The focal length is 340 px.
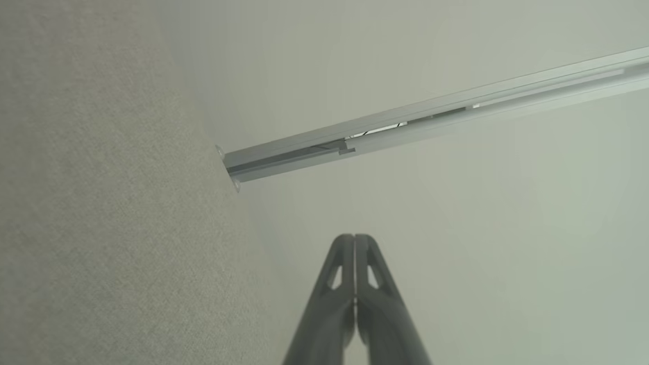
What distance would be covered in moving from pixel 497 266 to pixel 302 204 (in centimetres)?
50.0

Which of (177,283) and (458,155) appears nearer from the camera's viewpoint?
(177,283)

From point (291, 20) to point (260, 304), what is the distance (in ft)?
1.557

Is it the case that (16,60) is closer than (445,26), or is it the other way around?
(16,60)

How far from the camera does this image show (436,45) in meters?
0.611

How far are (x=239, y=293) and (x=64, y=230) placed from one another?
18.4 centimetres

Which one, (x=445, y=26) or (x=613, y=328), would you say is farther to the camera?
(x=613, y=328)

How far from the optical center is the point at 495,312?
0.839m

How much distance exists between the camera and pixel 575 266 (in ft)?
2.534

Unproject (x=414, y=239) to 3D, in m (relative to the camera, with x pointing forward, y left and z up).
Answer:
(0.772, -0.210, -0.133)

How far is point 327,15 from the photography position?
1.995 feet

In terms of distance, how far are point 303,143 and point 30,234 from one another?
21.84 inches

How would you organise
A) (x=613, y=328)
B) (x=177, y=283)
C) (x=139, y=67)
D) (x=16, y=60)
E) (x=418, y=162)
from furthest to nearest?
(x=613, y=328) → (x=418, y=162) → (x=139, y=67) → (x=177, y=283) → (x=16, y=60)

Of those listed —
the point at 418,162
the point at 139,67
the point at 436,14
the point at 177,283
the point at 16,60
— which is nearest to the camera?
the point at 16,60

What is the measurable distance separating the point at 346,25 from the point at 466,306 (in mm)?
718

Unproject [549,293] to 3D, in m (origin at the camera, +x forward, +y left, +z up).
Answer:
(0.807, -0.590, -0.290)

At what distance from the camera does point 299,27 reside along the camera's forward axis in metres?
0.618

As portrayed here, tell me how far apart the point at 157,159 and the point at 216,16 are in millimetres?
433

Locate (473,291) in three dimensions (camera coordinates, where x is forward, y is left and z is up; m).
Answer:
(0.817, -0.382, -0.278)

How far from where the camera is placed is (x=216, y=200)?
359 millimetres

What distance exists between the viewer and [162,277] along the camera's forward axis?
0.773 ft

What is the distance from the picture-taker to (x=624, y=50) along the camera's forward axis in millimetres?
582

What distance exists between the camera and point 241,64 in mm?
648
